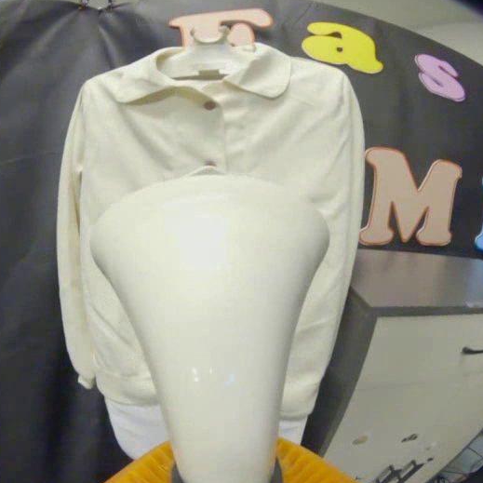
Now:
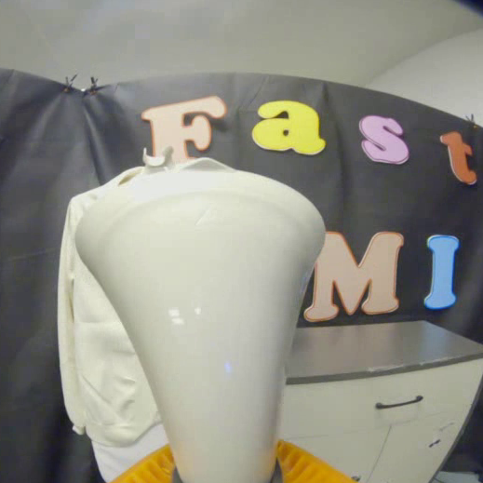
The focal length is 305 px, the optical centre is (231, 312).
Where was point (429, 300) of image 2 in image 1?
[479, 240]
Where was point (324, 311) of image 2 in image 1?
[379, 234]
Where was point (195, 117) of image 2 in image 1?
[235, 24]
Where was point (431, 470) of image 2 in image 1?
[474, 432]
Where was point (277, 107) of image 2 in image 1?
[328, 27]
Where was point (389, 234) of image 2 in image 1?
[448, 163]
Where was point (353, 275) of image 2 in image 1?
[411, 199]
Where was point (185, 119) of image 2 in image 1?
[223, 26]
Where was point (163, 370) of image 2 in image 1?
moved
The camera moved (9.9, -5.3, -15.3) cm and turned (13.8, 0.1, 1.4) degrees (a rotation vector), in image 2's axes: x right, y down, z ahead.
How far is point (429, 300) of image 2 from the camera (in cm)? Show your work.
Same point in image 1: (479, 240)
Lens distortion: too large to triangulate
Estimated depth ≈ 92.8 cm
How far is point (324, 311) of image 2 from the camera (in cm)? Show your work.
Same point in image 1: (379, 234)
Lens distortion: too large to triangulate
Estimated depth ≈ 91.1 cm
